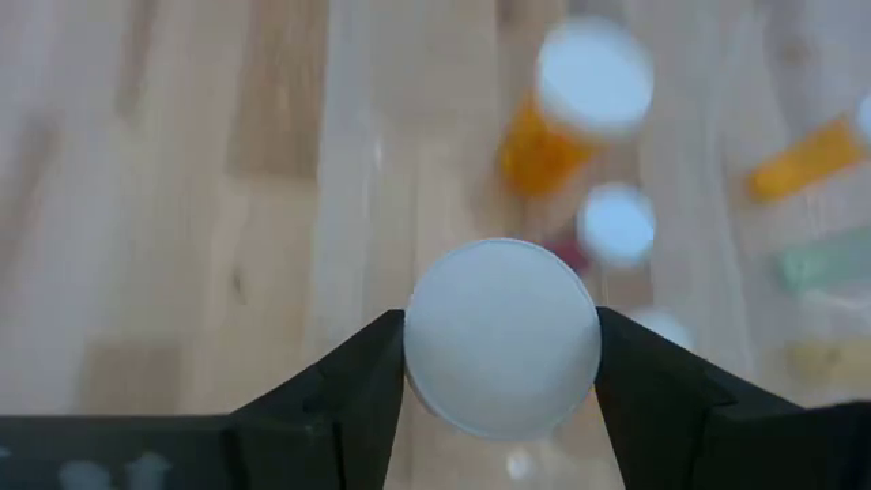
Going from the top of the image toward the bottom, which do you get to later: the white cap at pixel (504, 335) or the bottle at pixel (581, 113)?
A) the white cap B) the bottle
A
If the picture stays fixed, which way must the frame move to put the bottle at pixel (581, 113) in the centre, right or left?
A) left B) right
B
